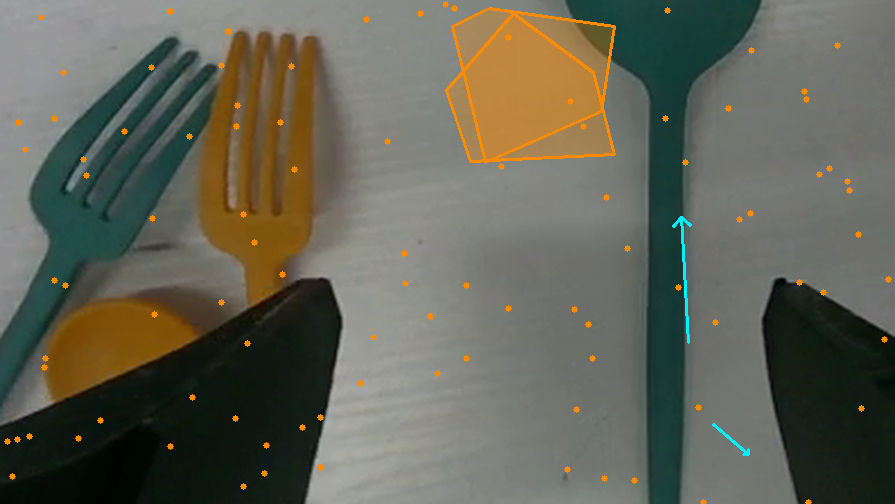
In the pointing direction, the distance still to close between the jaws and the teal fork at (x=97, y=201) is 3.3cm.
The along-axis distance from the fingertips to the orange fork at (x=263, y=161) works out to 4.0cm.
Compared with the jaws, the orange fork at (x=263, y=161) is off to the left.
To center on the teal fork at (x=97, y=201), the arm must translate left.
